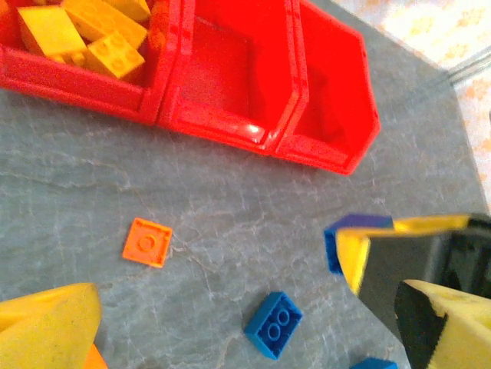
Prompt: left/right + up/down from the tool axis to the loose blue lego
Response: To line the gripper up with the loose blue lego, it should move 1.0 inches right and 6.1 inches down.

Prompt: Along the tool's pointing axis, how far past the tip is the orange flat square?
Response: Depth-wise, along the approach, the orange flat square lies in front of the fingers by 5.1 inches.

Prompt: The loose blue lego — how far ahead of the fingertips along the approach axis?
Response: Counting only the direction the gripper points, the loose blue lego is ahead of the jaw tips by 4.6 inches.

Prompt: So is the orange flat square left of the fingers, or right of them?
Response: Relative to my fingers, the orange flat square is on my left.

